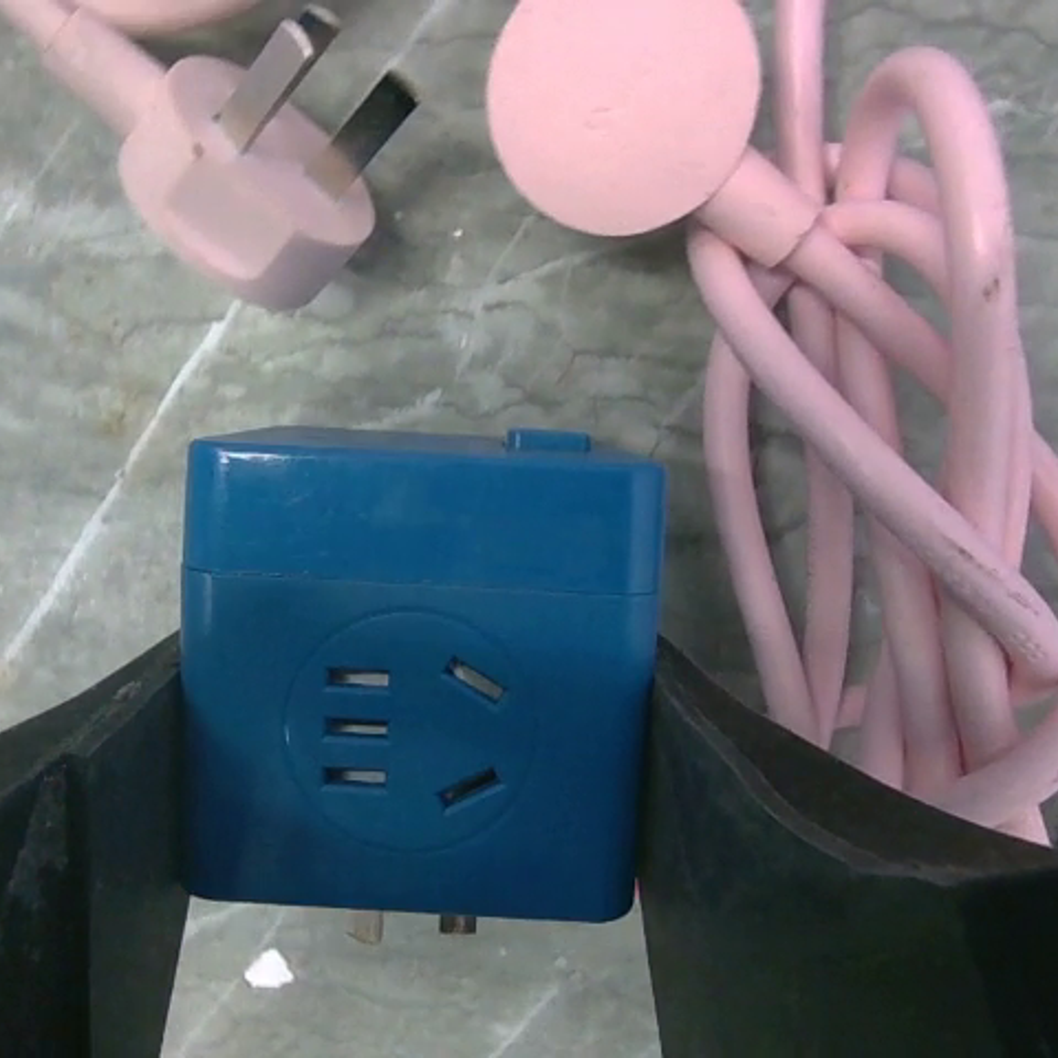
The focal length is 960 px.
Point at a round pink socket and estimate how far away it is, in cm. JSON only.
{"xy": [624, 76], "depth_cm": 12.8}
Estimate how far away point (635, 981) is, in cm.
19.0
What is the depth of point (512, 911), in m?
0.121
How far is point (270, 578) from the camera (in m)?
0.117
